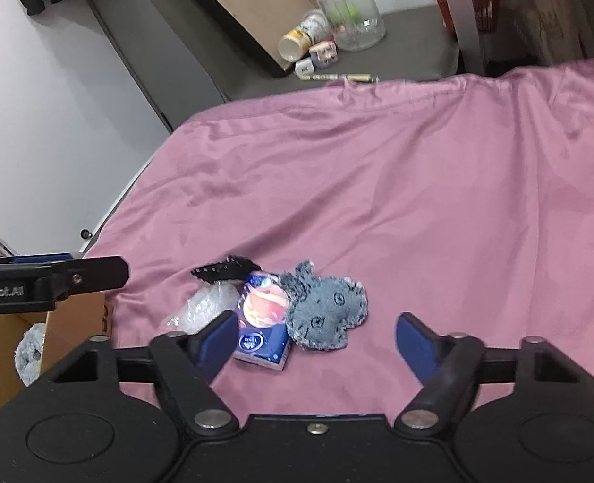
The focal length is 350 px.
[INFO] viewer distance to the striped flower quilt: Striped flower quilt not found.
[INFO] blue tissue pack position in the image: (262, 323)
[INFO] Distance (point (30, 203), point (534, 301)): 156 centimeters.
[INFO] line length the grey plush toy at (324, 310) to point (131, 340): 24 centimeters.
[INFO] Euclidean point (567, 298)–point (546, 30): 64 centimeters.
